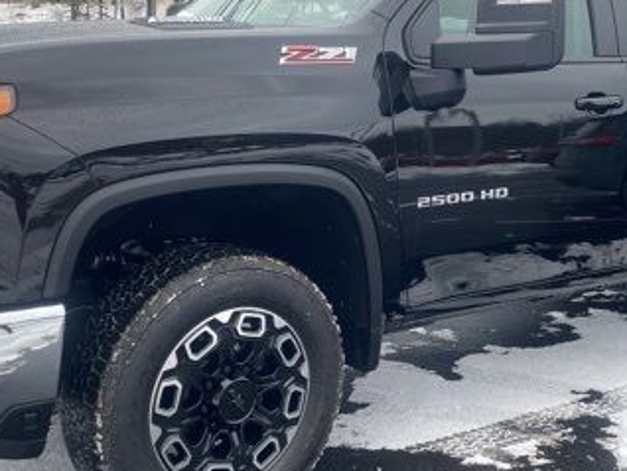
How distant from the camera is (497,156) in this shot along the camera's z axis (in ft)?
10.6

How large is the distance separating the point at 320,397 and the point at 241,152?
0.79 m

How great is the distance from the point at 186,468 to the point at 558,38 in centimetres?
174

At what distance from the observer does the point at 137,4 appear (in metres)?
54.0

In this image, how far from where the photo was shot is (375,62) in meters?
2.98

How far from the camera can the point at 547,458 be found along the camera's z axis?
340 cm

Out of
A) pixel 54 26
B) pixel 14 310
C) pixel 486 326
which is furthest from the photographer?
pixel 486 326

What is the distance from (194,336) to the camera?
8.88 ft

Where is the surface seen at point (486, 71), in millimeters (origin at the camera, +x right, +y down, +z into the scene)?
(556, -527, 3063)

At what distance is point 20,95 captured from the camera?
2.46 meters

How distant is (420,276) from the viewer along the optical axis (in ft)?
10.6

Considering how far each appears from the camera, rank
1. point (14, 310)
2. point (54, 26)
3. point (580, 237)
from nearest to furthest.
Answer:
1. point (14, 310)
2. point (54, 26)
3. point (580, 237)

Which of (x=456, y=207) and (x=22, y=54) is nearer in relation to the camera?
(x=22, y=54)

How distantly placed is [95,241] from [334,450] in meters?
1.26

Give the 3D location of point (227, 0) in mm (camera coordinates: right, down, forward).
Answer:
(-346, -953, 3913)

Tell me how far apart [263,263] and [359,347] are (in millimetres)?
549

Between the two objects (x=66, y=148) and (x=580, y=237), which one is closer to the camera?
(x=66, y=148)

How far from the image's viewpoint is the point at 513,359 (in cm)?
461

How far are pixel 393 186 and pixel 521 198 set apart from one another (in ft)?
1.84

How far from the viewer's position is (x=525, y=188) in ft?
10.9

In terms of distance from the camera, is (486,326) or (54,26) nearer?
(54,26)

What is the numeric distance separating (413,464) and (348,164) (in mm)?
1148

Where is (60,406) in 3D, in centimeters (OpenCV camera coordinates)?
(-73, 49, 283)
